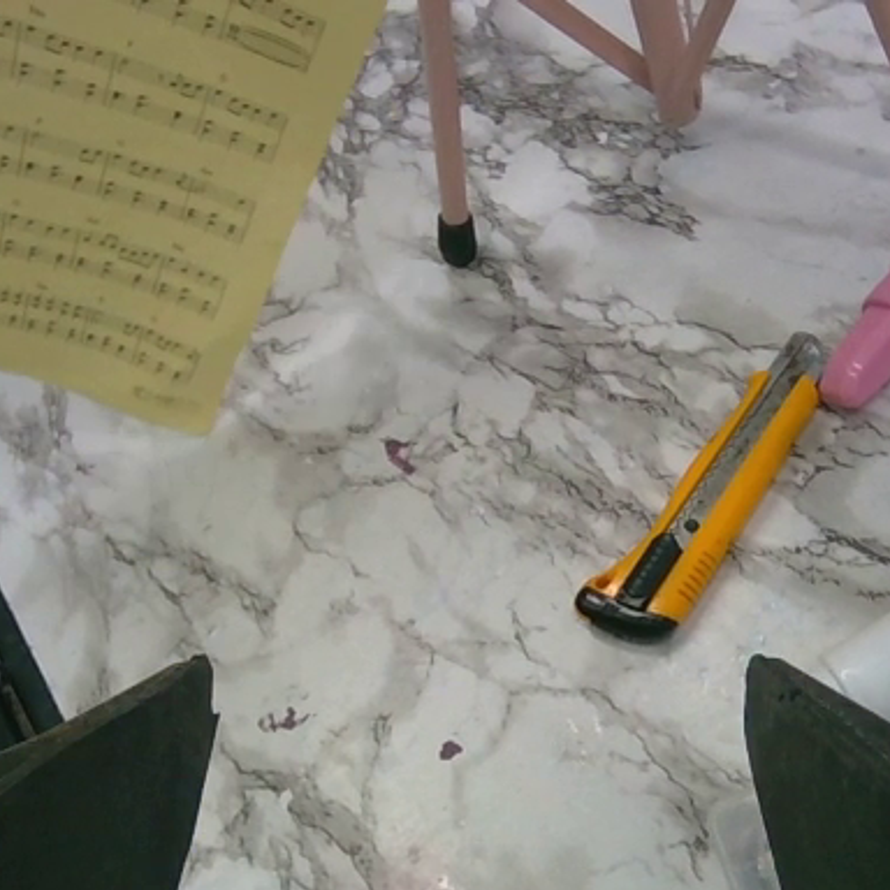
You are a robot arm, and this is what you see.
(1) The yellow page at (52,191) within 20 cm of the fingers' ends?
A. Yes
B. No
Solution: B
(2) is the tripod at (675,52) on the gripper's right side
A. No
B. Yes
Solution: B
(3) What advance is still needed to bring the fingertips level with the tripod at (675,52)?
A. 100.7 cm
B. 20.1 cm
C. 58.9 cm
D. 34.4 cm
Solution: D
